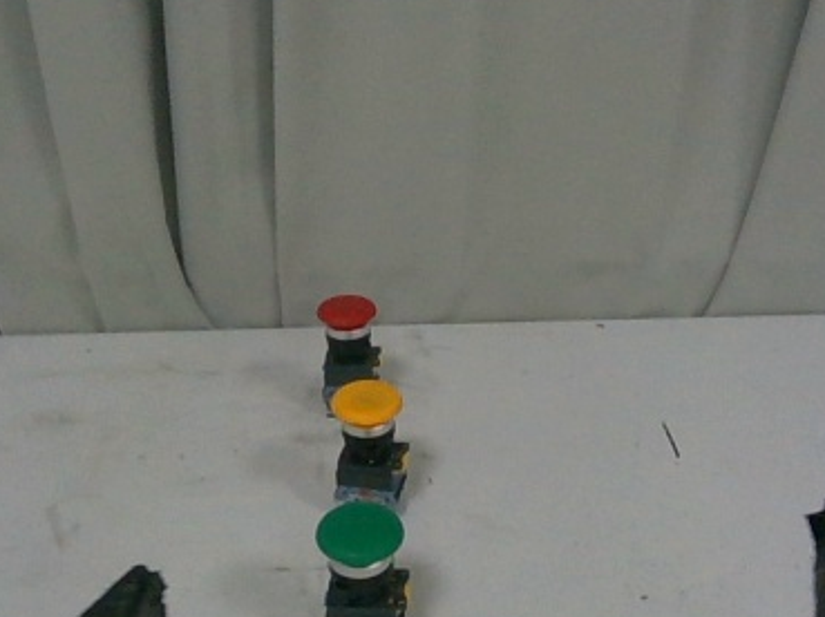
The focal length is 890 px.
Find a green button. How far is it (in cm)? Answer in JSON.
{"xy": [358, 533], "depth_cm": 38.8}
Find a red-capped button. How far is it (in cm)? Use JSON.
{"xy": [347, 314], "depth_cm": 57.0}
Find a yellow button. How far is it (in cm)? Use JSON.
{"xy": [367, 403], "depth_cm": 48.1}
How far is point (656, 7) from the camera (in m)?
0.554
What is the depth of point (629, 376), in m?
0.635
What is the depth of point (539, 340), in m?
0.684
